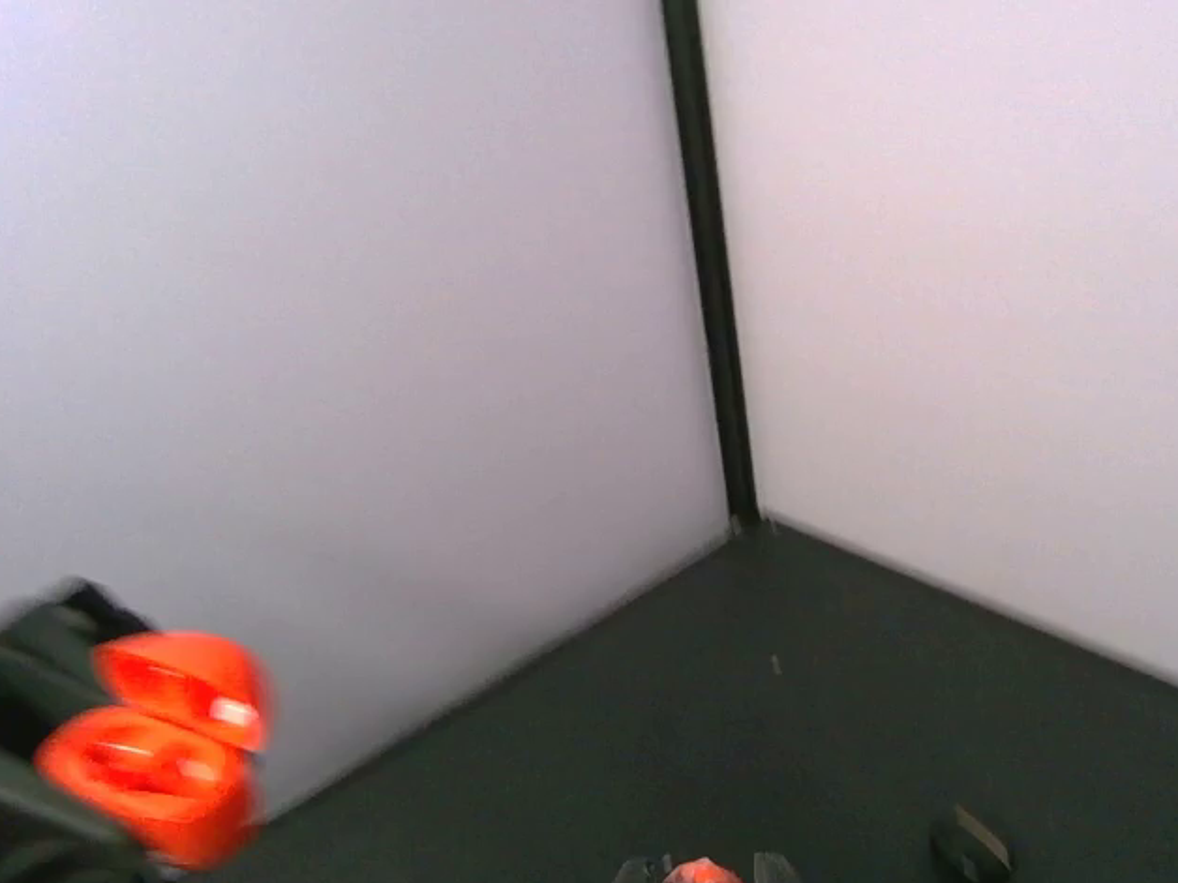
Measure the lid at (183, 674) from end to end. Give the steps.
Real size ≈ 4.2 cm
Opposite edges: (104, 644), (267, 707)
Size in the image = √((267 - 104)² + (707 - 644)²) = 175 px
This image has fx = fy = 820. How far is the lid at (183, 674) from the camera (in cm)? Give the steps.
Depth = focal length × real size / size in the image = 820 × 4.2 / 175 = 19.7 cm
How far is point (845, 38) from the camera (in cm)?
68.6
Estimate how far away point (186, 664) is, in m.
0.188
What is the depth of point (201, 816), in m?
0.177
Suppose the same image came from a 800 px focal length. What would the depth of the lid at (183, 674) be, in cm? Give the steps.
Depth = focal length × real size / size in the image = 800 × 4.2 / 175 = 19.2 cm
